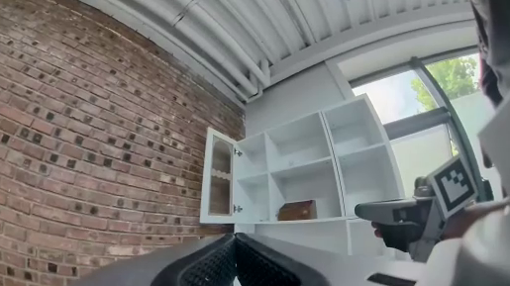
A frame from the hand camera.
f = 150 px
the door length estimate	64.3cm
depth reading for the door	99.7cm
